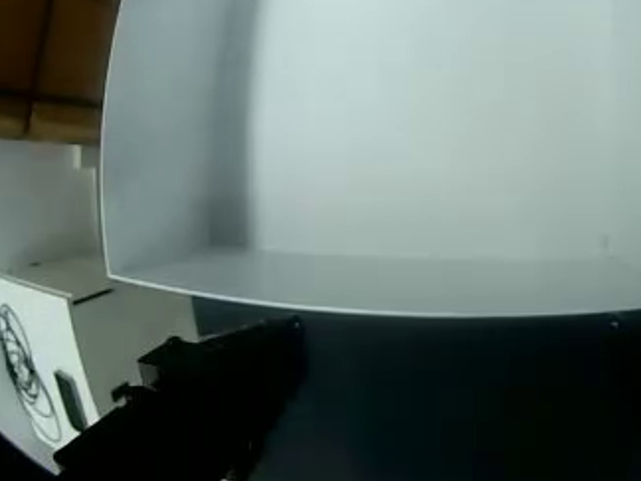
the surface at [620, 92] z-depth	254 mm
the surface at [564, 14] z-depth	268 mm
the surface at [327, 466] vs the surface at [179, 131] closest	the surface at [179, 131]
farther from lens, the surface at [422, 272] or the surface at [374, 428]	the surface at [374, 428]
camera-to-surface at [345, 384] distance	386 mm
